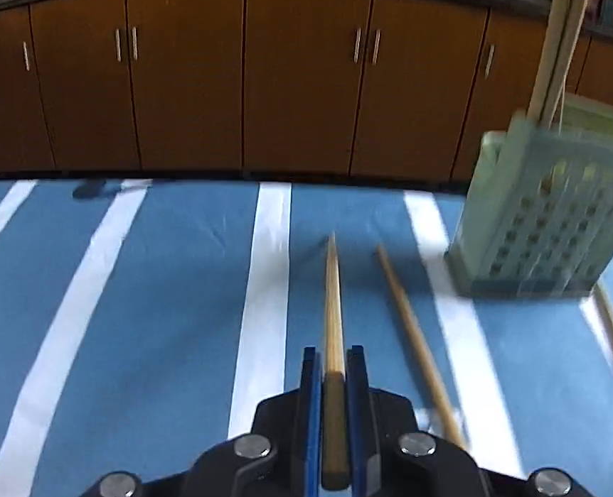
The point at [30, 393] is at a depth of 21.7cm.
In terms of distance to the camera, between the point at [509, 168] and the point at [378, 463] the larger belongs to the point at [509, 168].
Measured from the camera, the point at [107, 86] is 131.7cm away.
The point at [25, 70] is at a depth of 124.2cm.
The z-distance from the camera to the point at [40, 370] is 23.1cm.
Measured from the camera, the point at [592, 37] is 116.7cm away.
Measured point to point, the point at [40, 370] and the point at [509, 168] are 31.4cm apart.
